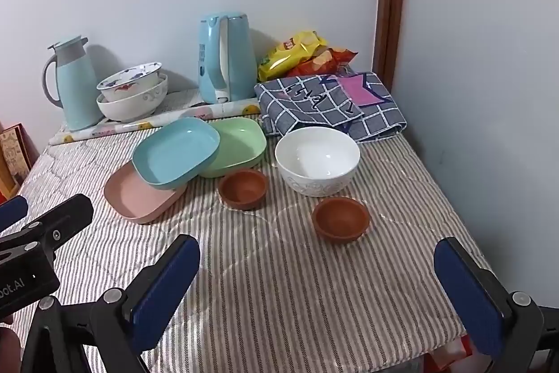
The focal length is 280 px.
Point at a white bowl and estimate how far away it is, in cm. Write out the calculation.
Position in the image: (317, 159)
Edges: (276, 161), (359, 161)
Size in pixels = 359 − 276 = 83 px
Physical size ≈ 11.9 cm
Distance = focal length × physical size ÷ size in pixels = 280 × 11.9 ÷ 83 = 40.1 cm
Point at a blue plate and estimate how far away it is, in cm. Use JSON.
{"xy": [183, 147], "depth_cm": 42.6}
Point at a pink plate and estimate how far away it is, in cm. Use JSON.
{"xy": [126, 192], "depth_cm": 38.5}
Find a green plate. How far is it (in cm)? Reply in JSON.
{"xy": [243, 141], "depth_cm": 50.5}
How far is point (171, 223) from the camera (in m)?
0.35
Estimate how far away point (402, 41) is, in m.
0.69
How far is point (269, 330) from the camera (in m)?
0.25
